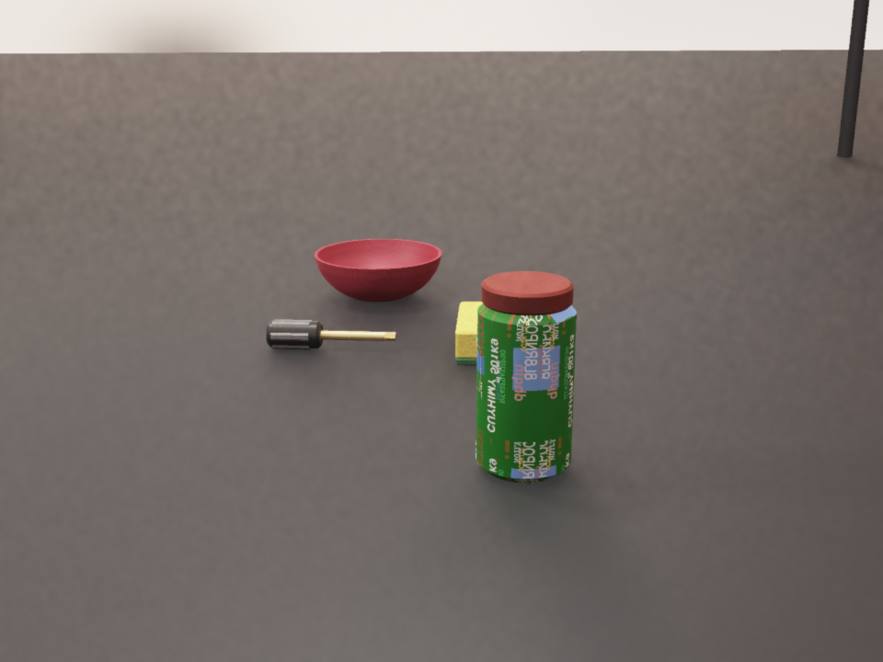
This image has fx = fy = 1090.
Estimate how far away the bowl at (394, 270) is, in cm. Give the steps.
Real size ≈ 12.3 cm
Edge pixels: (320, 270), (436, 270)
Size in pixels = 436 - 320 = 116 px
Depth = focal length · real size / size in pixels = 1090 · 12.3 / 116 = 115.6 cm
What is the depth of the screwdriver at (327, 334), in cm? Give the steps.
Real size ≈ 12.1 cm
Edge pixels: (266, 334), (395, 334)
Size in pixels = 395 - 266 = 129 px
Depth = focal length · real size / size in pixels = 1090 · 12.1 / 129 = 102.2 cm
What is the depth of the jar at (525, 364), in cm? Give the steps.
Real size ≈ 14.4 cm
Edge pixels: (523, 482), (527, 271)
Size in pixels = √((527 - 523)² + (482 - 271)²) = 211 px
Depth = focal length · real size / size in pixels = 1090 · 14.4 / 211 = 74.4 cm
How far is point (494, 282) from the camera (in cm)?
73.8
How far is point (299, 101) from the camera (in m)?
3.136
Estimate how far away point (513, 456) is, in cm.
74.3
